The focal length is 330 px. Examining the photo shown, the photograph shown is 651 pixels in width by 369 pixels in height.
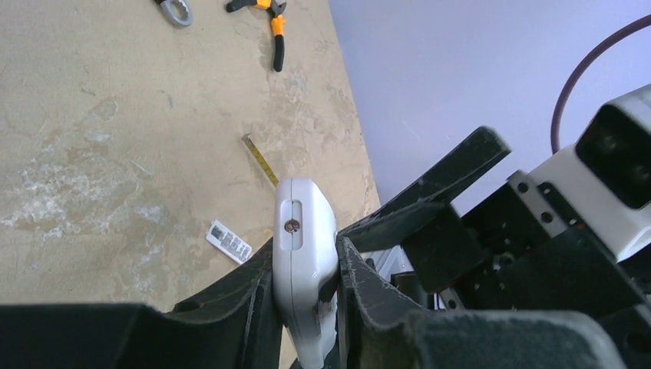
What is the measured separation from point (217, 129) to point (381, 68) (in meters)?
0.492

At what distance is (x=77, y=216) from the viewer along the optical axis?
0.751 feet

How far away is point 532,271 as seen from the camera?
0.169 m

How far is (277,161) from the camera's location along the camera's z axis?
44.6 cm

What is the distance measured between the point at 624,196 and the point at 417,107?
60.9cm

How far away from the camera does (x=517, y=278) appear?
17.3 centimetres

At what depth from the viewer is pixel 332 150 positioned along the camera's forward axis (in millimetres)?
596

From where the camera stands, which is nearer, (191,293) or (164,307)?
(164,307)

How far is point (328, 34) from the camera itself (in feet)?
2.171

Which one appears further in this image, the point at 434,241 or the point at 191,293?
the point at 191,293

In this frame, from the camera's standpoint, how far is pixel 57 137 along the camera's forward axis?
0.742ft

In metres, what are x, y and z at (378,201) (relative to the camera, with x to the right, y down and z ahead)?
(0.110, 0.032, 0.765)

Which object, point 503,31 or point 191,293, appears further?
point 503,31

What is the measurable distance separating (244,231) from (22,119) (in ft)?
0.693

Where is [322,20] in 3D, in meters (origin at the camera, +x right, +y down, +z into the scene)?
(-0.015, -0.329, 0.647)

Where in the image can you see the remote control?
(304, 246)

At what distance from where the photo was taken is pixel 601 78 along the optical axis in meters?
0.586

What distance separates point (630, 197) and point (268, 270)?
0.167 meters
